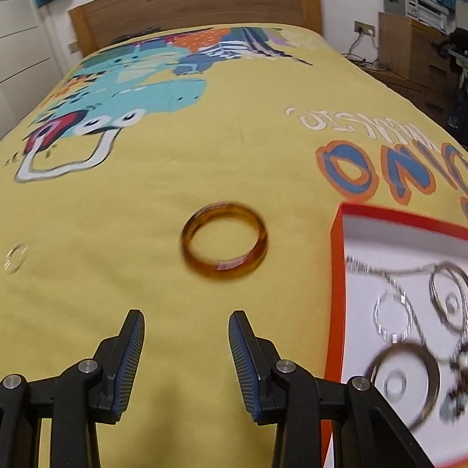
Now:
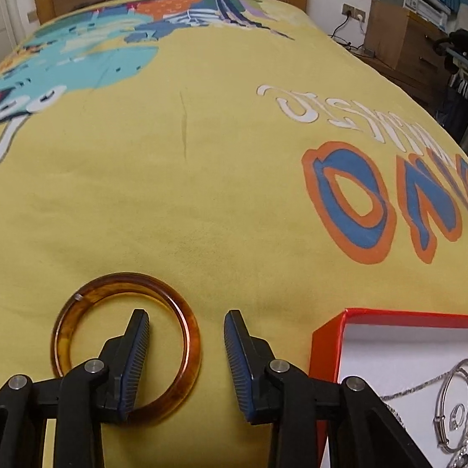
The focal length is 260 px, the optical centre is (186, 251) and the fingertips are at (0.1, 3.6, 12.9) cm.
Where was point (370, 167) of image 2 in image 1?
[362, 154]
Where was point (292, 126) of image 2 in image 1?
[309, 133]
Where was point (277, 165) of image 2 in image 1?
[299, 155]
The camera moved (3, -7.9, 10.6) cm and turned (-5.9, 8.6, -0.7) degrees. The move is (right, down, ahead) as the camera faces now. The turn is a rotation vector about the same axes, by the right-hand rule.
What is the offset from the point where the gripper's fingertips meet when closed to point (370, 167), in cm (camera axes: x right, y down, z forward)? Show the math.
Match in image 1: (362, 154)
Lens distortion: too large to triangulate
Depth: about 17.3 cm
Right of the camera: about 15.9 cm
Down from the camera: about -7.2 cm
From the fingertips = (right, down, depth) - fingertips = (15.9, -7.2, 17.3) - (0.1, 3.6, 12.9) = (15.8, -10.8, 4.4) cm
Is that point where the fingertips would close? no
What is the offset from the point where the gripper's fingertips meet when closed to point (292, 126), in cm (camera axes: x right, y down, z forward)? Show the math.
Match in image 1: (309, 133)
Lens distortion: too large to triangulate
Depth: about 20.3 cm
Right of the camera: about 9.7 cm
Down from the camera: about -11.4 cm
From the fingertips = (right, down, depth) - fingertips = (9.7, -11.4, 20.3) - (0.1, 3.6, 12.9) = (9.6, -15.0, 7.4) cm
Is that point where the fingertips would close? no
